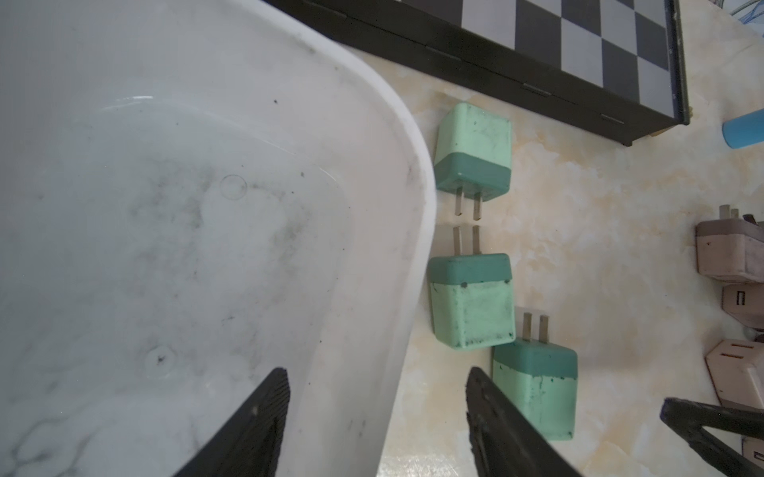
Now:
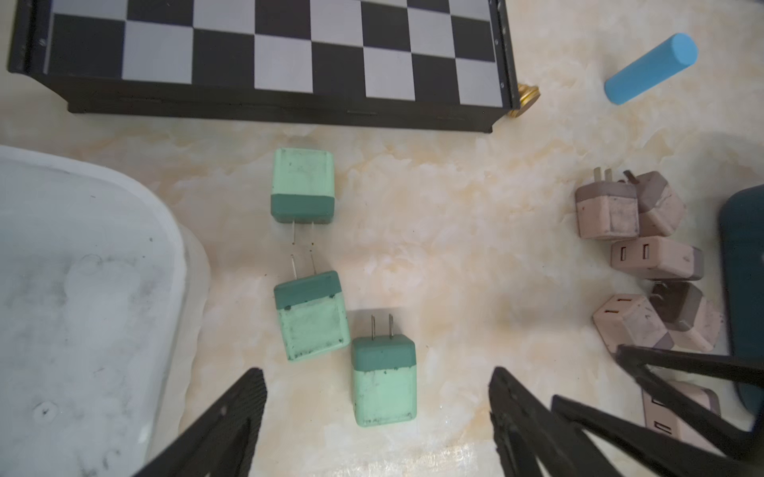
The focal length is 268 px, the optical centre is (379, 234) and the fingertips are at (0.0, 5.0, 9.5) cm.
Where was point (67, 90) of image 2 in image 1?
out of view
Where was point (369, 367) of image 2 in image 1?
[537, 371]
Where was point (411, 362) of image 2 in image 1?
[575, 374]
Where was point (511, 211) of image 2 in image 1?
[641, 231]
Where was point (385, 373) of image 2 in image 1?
[552, 382]
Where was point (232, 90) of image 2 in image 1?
[433, 24]
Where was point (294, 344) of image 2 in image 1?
[466, 329]
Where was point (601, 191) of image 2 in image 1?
[737, 229]
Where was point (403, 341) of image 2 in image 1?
[563, 348]
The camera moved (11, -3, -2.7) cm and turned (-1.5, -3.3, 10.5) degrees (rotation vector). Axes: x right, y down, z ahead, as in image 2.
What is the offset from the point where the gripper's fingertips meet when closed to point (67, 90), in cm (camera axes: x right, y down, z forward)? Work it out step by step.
In image 1: out of view, so can't triangulate
Depth by eye ≈ 15.6 cm
Right of the camera ≈ -18.3 cm
Down from the camera ≈ -7.9 cm
Offset = (right, down, depth) - fingertips = (-18.3, -7.9, 15.6) - (0.0, 5.0, 9.5) = (-18.3, -12.9, 6.1) cm
Between the fingers? no
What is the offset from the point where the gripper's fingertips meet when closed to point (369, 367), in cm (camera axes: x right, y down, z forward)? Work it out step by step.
In image 1: (537, 371)
Lens distortion: small
Corrected for the turn = (537, 371) rotated by (1.5, 3.3, -10.5) degrees = (579, 334)
Parallax in x = 579 - 369 = 210 px
Pixels from centre = 579 - 379 = 200 px
Depth = (focal length · move right - pixels from centre · move ahead) / parallax = (268 · 11 - 200 · (-2.7)) / 210 = (2948 - (-540)) / 210 = 3488 / 210 = 16.6 cm
Right of the camera ≈ -0.7 cm
Down from the camera ≈ 7.8 cm
Offset = (right, down, depth) - fingertips = (-0.7, 7.8, 16.6) - (0.0, 5.0, 9.5) = (-0.7, 2.8, 7.1) cm
Between the fingers? no
